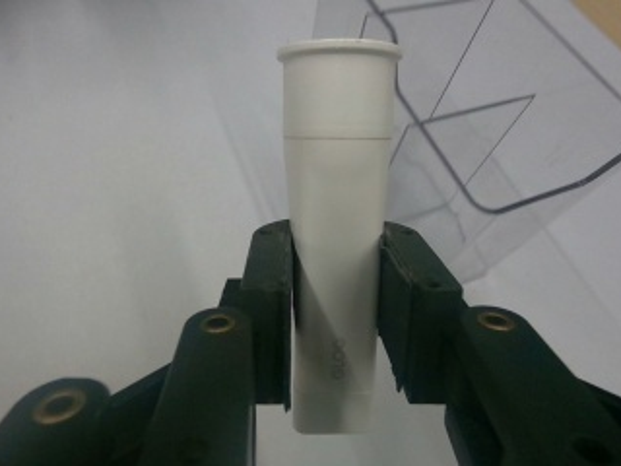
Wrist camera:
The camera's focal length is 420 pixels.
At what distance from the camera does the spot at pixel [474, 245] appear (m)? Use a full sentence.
The spot at pixel [474, 245] sits 0.150 metres from the camera.

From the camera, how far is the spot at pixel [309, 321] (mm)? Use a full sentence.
The range from the camera to the spot at pixel [309, 321] is 94 millimetres.

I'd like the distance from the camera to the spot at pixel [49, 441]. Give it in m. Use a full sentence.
The spot at pixel [49, 441] is at a depth of 0.051 metres.

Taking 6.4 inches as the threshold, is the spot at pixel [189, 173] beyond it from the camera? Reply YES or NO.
YES.

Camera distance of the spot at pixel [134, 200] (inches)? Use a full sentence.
Along the camera's viewing axis, the spot at pixel [134, 200] is 8.4 inches out.

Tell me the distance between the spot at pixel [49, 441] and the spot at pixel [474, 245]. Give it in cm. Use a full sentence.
The vector from the spot at pixel [49, 441] to the spot at pixel [474, 245] has a length of 13.6 centimetres.

